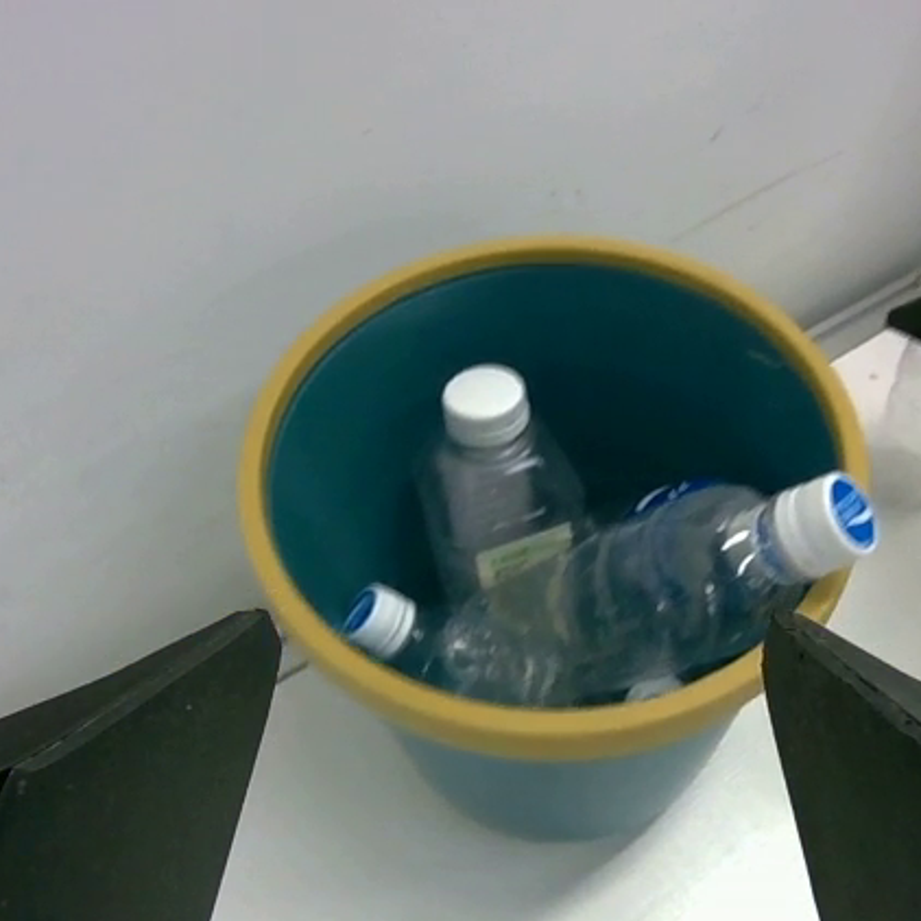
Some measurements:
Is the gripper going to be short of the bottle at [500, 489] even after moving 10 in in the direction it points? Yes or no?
No.
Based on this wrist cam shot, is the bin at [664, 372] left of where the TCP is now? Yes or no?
No.
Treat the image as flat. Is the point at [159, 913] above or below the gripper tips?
Below.
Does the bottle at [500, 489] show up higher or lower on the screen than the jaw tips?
Higher.
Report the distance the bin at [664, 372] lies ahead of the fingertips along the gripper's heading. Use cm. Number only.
25.5
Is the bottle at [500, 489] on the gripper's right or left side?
left
